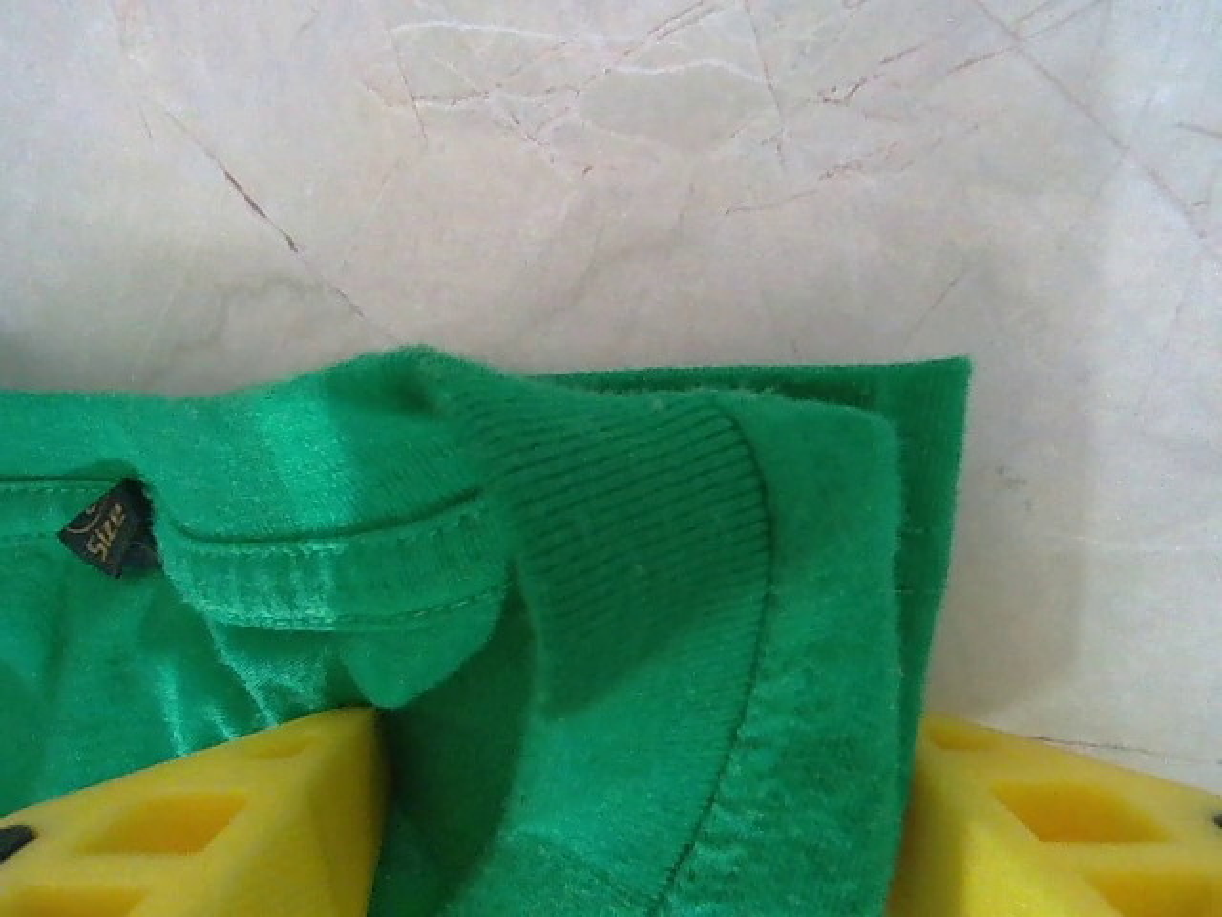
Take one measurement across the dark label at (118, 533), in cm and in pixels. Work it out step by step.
Physical span ~ 1.2 cm
Endpoints: (94, 504), (147, 569)
Span in the image = sqrt((147 - 94)**2 + (569 - 504)**2) = 84 px
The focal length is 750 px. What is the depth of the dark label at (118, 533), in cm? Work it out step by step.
Depth = focal length * physical span / span in the image = 750 * 1.2 / 84 = 10.7 cm
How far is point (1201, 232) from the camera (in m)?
0.074
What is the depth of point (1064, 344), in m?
0.079
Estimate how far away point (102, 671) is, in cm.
11.0
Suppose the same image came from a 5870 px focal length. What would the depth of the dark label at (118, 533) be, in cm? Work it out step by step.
Depth = focal length * physical span / span in the image = 5870 * 1.2 / 84 = 83.9 cm
